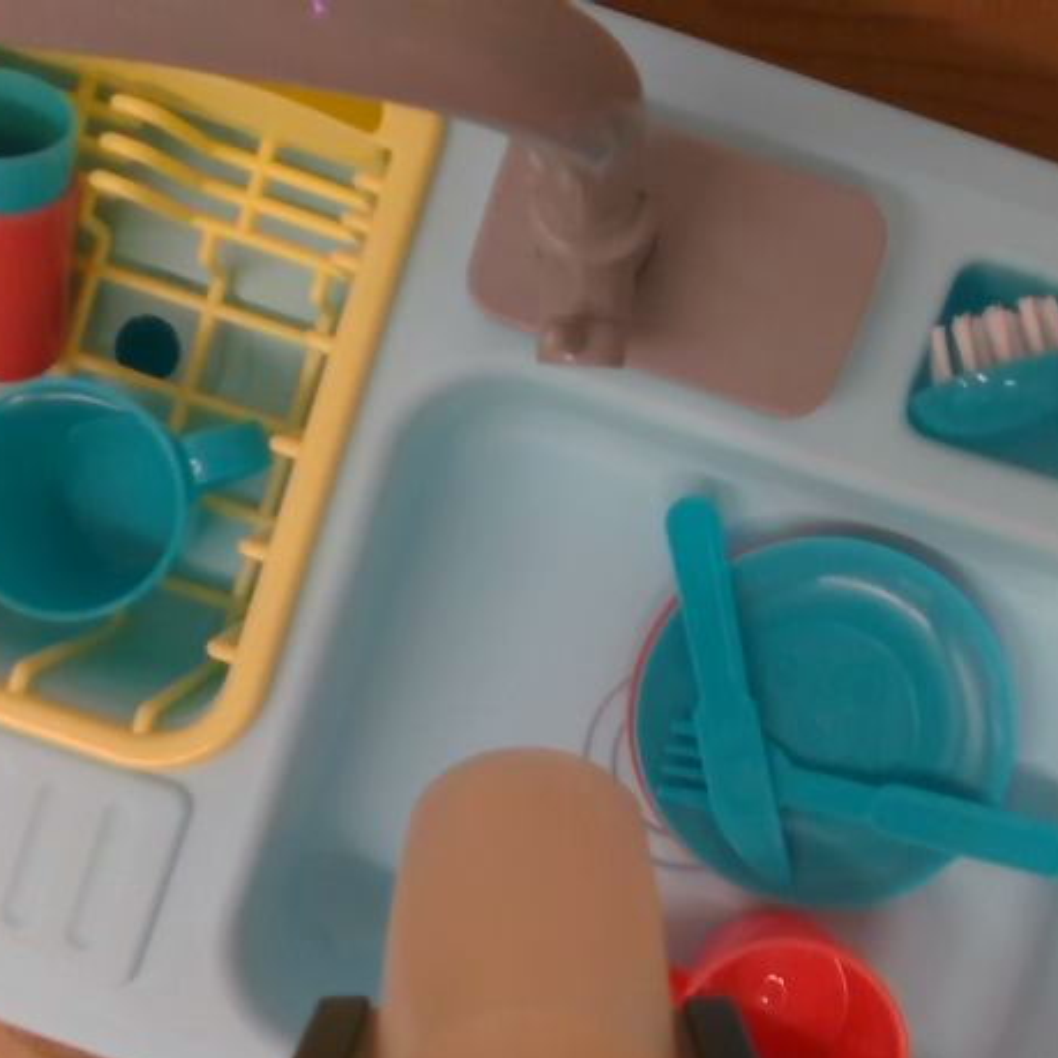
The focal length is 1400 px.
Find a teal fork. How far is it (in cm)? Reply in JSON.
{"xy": [720, 692], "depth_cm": 37.4}
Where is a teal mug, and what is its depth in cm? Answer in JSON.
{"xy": [72, 496], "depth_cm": 38.7}
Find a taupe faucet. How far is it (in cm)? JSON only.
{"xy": [579, 220], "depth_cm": 25.4}
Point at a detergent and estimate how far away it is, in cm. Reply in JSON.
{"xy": [535, 900], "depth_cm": 13.8}
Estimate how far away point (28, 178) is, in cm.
32.5
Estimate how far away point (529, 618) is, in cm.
39.0
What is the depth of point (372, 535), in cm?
33.9
